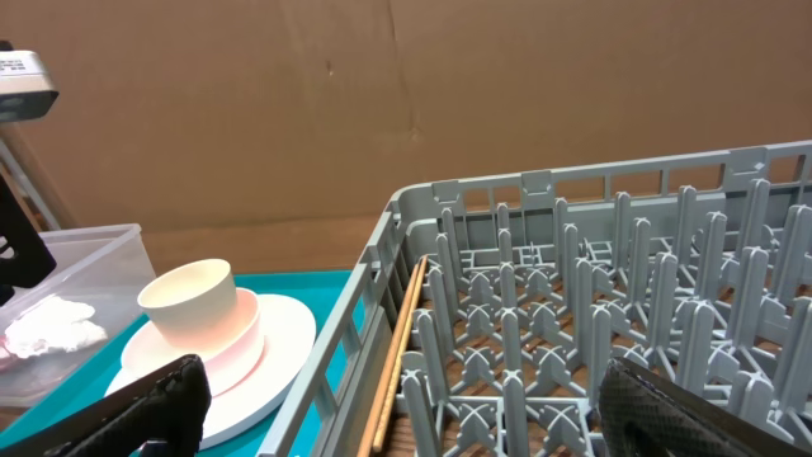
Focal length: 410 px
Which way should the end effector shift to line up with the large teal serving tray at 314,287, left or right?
Left.

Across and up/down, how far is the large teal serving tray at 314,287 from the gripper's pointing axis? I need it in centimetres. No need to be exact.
Left: 11 centimetres; down: 20 centimetres.

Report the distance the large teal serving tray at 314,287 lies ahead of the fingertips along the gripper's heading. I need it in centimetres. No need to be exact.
35 centimetres.

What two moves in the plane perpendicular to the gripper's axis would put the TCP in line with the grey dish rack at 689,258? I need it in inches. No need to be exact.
Right: 11 inches; down: 5 inches.

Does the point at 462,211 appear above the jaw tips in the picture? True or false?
True.

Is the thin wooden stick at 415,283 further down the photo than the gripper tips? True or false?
False.

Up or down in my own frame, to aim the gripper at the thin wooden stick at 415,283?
Down.

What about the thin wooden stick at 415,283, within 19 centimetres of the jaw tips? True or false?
False.

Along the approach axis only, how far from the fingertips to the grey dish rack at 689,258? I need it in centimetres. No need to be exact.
27 centimetres.

